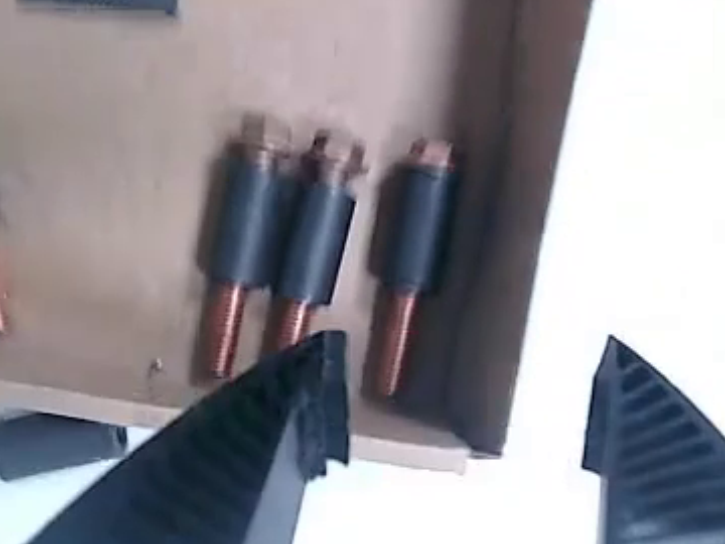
**Question:** Depth of point (429, 494) from the viewer?
A: 504mm
B: 270mm
**Answer:** B

**Question:** Point (564, 297) — depth?
A: 136mm
B: 34mm
C: 68mm
D: 275mm
**Answer:** D

**Question:** Next, the distance between point (75, 25) and point (450, 150).
A: 68mm
B: 118mm
**Answer:** B

**Question:** Give an estimate of the distance between point (397, 436) and point (508, 248).
A: 122mm
B: 253mm
C: 59mm
D: 526mm
**Answer:** C

**Question:** Report the depth value at point (397, 436).
A: 365mm
B: 215mm
C: 619mm
D: 127mm
**Answer:** B

**Question:** What distance is point (723, 369) from the camera at?
A: 585mm
B: 273mm
C: 1253mm
D: 128mm
**Answer:** B

**Question:** Tell me the depth offset from point (508, 248) to point (75, 25).
A: 23mm
B: 36mm
C: 15mm
D: 9mm
**Answer:** B

**Question:** Based on this photo, what's the distance between point (564, 297) and point (429, 494)?
A: 130mm
B: 238mm
C: 39mm
D: 72mm
**Answer:** D

